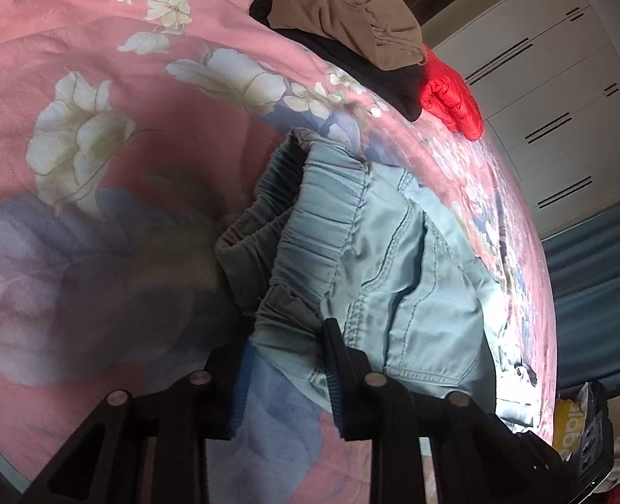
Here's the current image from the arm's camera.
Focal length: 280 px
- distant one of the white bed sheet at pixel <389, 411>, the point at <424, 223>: White bed sheet not found.
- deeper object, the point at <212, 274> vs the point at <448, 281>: The point at <448, 281>.
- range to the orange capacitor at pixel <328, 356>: Not found.
